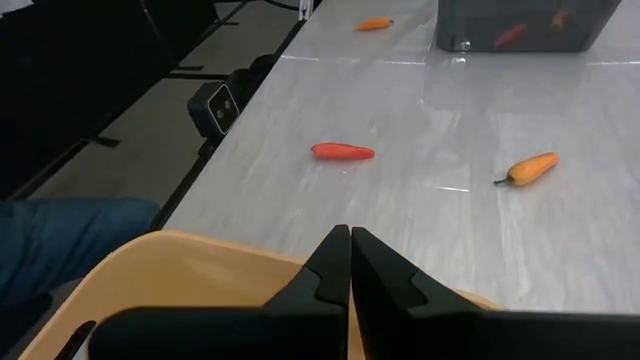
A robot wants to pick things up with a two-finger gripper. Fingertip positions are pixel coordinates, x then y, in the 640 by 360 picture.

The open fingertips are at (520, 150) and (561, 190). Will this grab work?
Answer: Yes

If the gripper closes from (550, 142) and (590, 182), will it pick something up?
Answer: No

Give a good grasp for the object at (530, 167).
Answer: [[514, 157], [552, 186]]

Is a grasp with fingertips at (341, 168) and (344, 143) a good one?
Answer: Yes

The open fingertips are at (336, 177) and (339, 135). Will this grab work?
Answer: Yes

